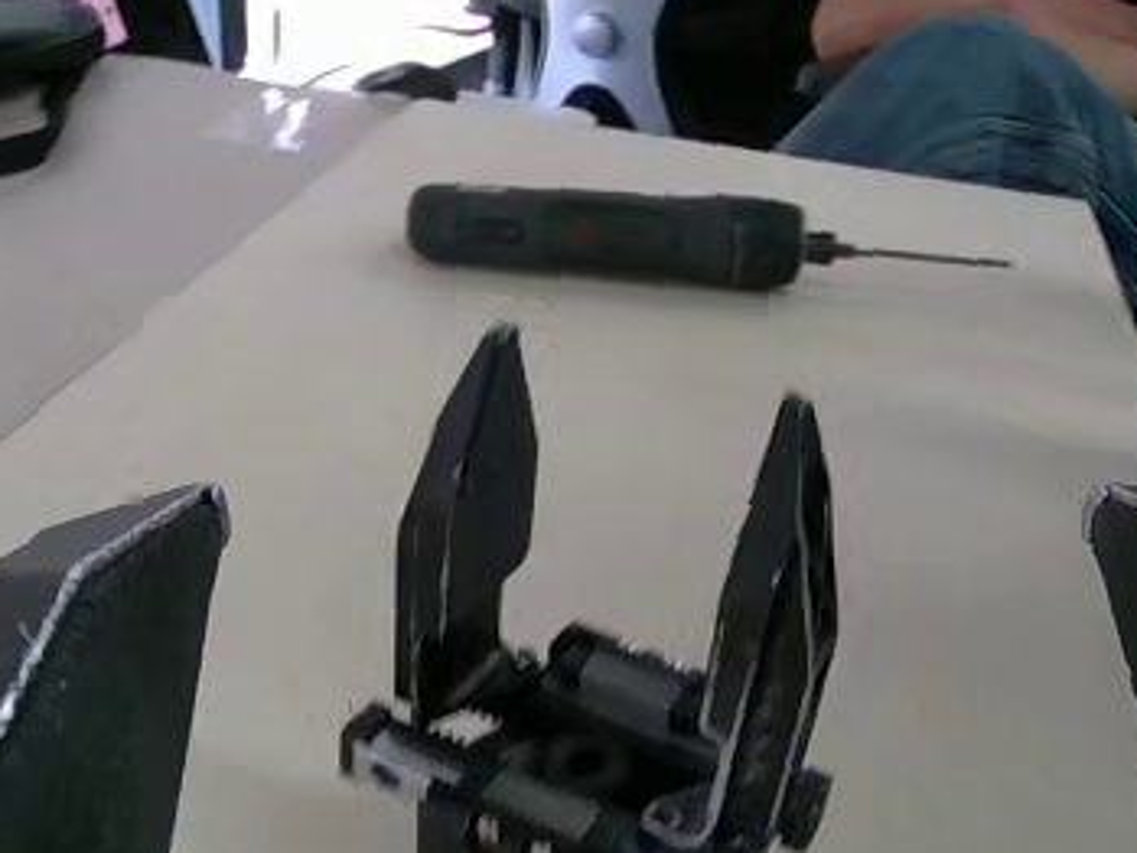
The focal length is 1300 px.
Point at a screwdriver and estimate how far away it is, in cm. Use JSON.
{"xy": [724, 242], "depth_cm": 56.0}
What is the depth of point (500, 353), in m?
0.20
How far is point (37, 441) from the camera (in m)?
0.42
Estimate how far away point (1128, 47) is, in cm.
90.2
